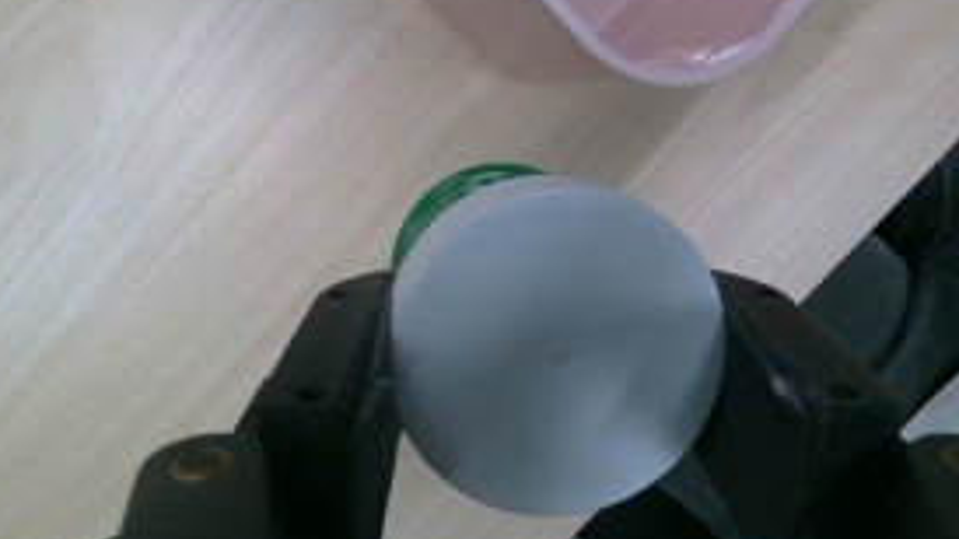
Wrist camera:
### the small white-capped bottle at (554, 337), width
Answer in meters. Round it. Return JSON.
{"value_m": 0.04}

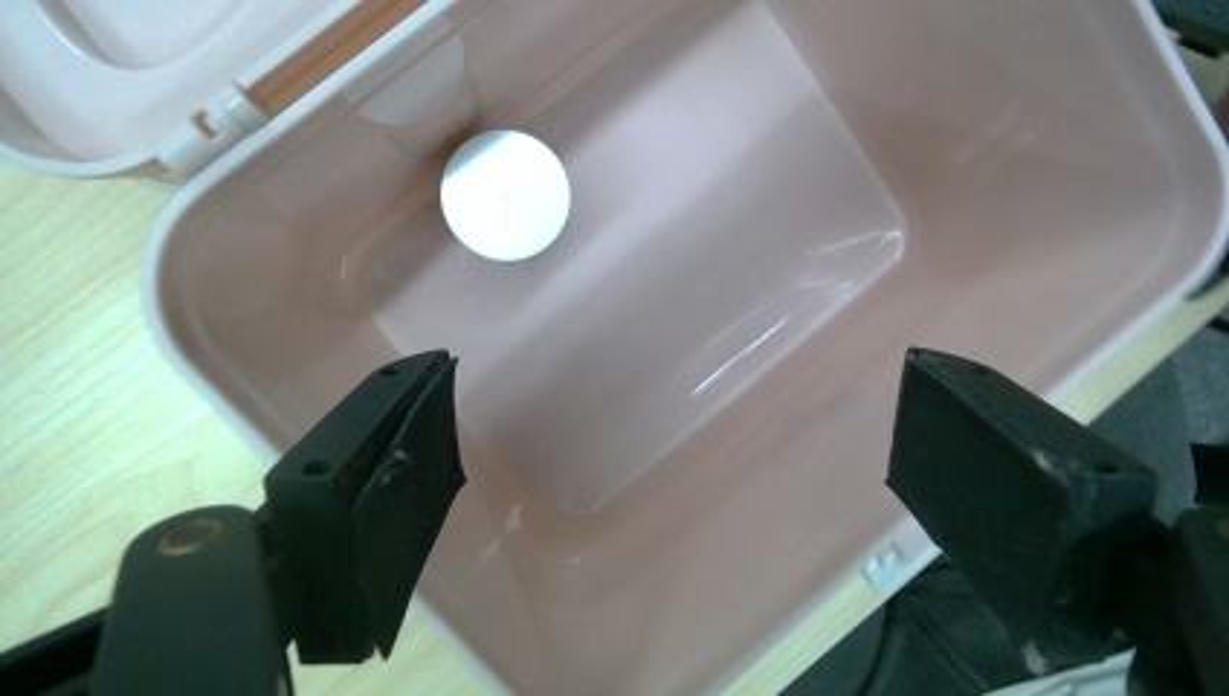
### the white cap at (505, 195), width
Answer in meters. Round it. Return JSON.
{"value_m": 0.04}

